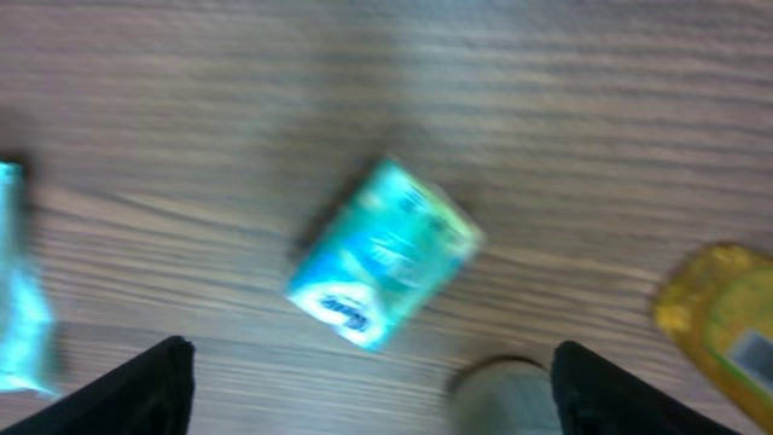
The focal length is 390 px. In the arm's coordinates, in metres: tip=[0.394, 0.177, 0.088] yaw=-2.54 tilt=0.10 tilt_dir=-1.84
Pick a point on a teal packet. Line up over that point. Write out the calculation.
Teal packet: pixel (401, 239)
Going straight down, the gripper lands at: (371, 248)
Error right in the picture ≈ 0.012 m
Error up in the picture ≈ 0.004 m
Picture right, in the arm's axes = (cos(yaw), sin(yaw)) = (cos(-2.54), sin(-2.54)) = (-0.824, -0.566)
Picture up, in the arm's axes = (-sin(yaw), cos(yaw)) = (0.566, -0.824)
Move = error right * picture right + error up * picture up = 0.012 * (-0.824, -0.566) + 0.004 * (0.566, -0.824) = (-0.008, -0.010) m
New position = tip + move = (0.394, 0.177) + (-0.008, -0.010) = (0.386, 0.167) m
Length of the move = sqrt((-0.008)^2 + (-0.010)^2) = 0.013 m
Lined up before moving (within 0.02 m)? 0.013 < 0.02, so yes
